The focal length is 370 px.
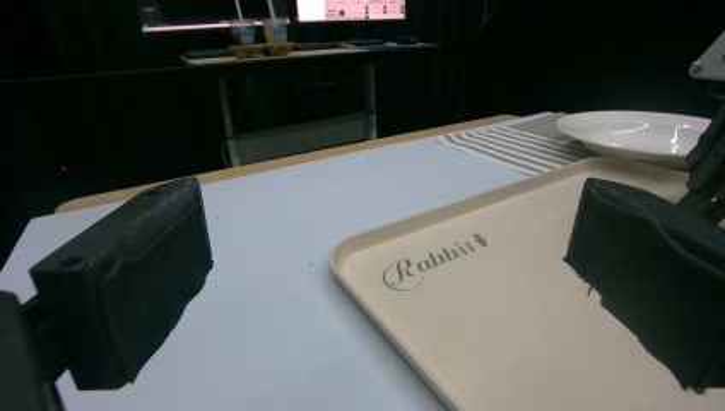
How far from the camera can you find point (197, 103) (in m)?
1.64

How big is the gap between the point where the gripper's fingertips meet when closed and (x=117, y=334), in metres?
0.07

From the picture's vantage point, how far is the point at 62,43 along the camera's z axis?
4.399 ft

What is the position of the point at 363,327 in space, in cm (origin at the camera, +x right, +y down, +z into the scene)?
(0.0, 7.5, 22.9)

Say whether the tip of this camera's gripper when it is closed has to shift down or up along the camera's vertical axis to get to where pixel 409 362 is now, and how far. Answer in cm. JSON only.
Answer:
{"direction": "down", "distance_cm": 8.0}

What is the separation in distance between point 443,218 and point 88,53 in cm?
162.9

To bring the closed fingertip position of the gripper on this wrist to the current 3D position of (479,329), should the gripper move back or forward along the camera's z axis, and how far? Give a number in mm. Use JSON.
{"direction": "forward", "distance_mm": 108}

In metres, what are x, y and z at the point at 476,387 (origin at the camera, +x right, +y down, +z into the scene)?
(0.057, 0.091, 0.184)

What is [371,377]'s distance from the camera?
0.641 feet

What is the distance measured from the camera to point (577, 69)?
879 mm

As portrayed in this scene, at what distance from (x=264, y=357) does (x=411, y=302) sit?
97 mm

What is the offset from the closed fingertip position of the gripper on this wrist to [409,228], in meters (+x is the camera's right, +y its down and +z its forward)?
(0.031, 0.018, 0.211)

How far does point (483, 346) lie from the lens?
208 mm

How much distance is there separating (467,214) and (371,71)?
5.414 feet

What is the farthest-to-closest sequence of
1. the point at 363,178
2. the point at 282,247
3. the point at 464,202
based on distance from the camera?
1. the point at 363,178
2. the point at 464,202
3. the point at 282,247

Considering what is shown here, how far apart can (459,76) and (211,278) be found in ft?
6.91

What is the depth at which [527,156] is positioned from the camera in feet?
1.63

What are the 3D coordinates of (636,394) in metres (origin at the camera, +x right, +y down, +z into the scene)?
(0.132, 0.091, 0.177)

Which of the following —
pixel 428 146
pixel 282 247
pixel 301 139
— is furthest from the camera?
pixel 301 139

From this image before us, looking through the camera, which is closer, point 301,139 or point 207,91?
point 207,91

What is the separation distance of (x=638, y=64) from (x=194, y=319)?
89.6 cm

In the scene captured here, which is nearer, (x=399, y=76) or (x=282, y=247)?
(x=282, y=247)

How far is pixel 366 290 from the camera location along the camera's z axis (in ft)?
0.84

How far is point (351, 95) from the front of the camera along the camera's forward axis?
1910 mm

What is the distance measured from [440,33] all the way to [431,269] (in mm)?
1971

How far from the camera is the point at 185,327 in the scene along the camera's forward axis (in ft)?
0.76

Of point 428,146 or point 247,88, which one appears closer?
point 428,146
